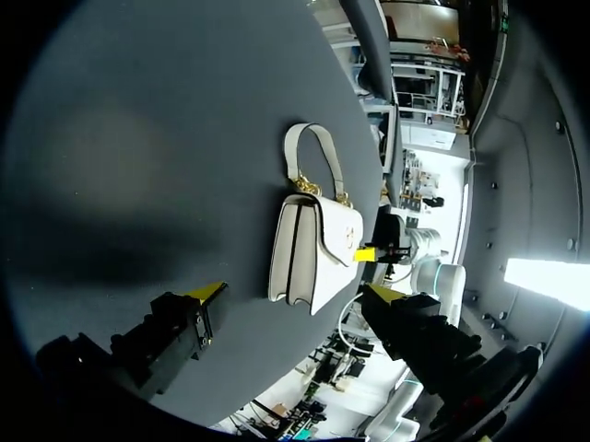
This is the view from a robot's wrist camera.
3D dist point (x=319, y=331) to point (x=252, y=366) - 288mm.
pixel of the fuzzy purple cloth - Fuzzy purple cloth not visible.
